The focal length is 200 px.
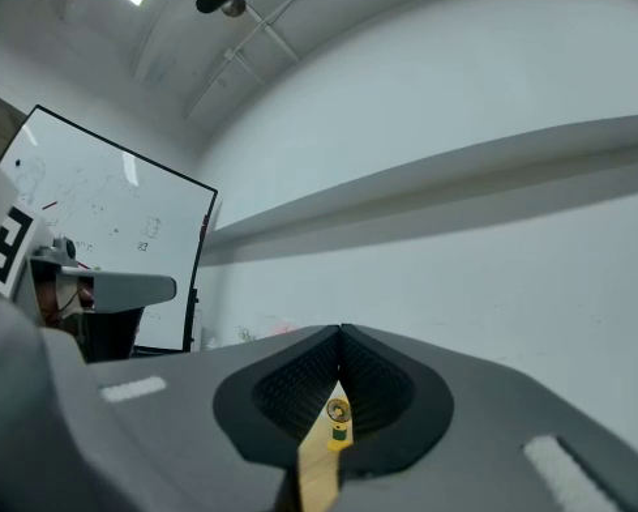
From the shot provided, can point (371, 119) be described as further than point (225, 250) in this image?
No

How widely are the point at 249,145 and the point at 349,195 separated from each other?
892mm

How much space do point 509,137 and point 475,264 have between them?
0.318m

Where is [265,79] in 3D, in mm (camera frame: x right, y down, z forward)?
(-559, -1641, 1403)

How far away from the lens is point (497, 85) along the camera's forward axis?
279 mm

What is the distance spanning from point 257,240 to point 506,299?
1025 millimetres

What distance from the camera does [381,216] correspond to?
23.81 inches

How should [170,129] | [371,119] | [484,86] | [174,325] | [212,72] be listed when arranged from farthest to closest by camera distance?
1. [170,129]
2. [212,72]
3. [174,325]
4. [371,119]
5. [484,86]

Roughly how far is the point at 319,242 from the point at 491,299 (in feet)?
1.900

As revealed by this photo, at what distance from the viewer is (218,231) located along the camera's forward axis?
41.17 inches

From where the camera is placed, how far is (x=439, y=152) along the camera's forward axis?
372mm

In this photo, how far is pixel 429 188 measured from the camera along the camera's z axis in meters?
0.510

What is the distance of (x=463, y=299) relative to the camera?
1.352ft

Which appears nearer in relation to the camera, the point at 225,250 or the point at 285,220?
the point at 285,220

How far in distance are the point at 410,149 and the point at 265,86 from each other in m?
1.854

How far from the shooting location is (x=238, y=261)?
3.561ft

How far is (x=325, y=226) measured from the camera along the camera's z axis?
2.441 ft

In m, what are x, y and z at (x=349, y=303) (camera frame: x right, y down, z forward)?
(0.092, 0.151, 0.611)

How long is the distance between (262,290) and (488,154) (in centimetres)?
95.0

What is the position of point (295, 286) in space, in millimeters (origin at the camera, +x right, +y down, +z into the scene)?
(-91, 119, 768)

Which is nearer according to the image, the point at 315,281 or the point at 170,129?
the point at 315,281

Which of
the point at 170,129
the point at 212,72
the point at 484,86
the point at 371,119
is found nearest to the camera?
the point at 484,86

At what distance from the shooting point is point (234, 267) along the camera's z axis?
1.096m
